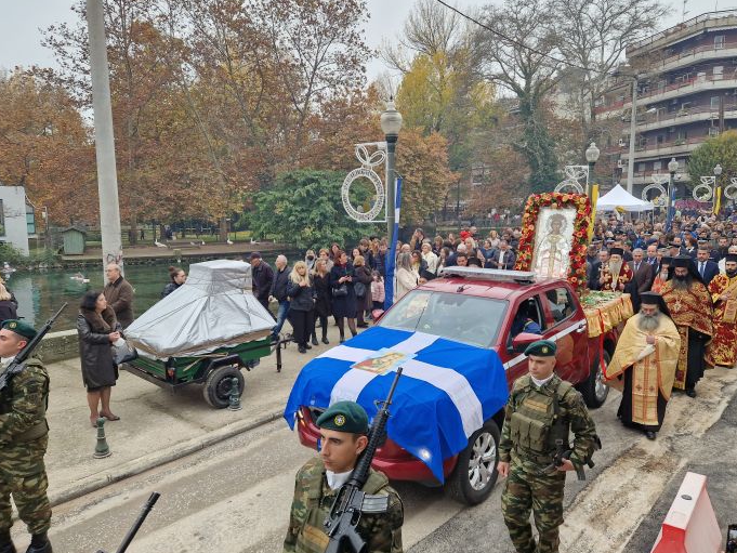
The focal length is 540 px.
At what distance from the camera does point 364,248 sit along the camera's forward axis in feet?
44.5

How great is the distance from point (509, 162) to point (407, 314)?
36.9m

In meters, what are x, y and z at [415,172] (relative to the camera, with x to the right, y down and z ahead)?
(2.60, -5.79, 30.21)

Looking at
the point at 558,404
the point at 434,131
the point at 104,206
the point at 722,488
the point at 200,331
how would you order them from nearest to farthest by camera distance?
the point at 558,404, the point at 722,488, the point at 200,331, the point at 104,206, the point at 434,131

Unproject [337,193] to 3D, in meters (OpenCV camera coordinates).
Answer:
(-1.40, -3.72, 24.28)

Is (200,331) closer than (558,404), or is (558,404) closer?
(558,404)

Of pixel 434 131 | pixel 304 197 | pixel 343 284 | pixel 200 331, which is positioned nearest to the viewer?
pixel 200 331

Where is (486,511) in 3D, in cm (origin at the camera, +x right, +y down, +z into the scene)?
(114, 226, 519)

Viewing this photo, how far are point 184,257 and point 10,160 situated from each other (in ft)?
46.6

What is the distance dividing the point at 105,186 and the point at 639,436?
8828mm

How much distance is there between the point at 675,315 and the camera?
332 inches

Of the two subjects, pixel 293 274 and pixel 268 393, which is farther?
pixel 293 274

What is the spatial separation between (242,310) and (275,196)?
16538 mm

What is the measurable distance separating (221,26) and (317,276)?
21539 mm

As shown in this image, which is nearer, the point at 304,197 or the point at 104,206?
the point at 104,206

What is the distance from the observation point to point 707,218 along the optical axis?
3267 cm

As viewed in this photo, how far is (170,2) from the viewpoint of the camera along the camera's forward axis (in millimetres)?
26879

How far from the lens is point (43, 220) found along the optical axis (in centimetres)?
3561

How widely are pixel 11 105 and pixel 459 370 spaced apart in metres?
42.3

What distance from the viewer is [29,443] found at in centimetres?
439

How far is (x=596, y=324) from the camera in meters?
7.75

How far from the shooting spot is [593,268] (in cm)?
1207

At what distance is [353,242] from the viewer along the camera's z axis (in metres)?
26.1
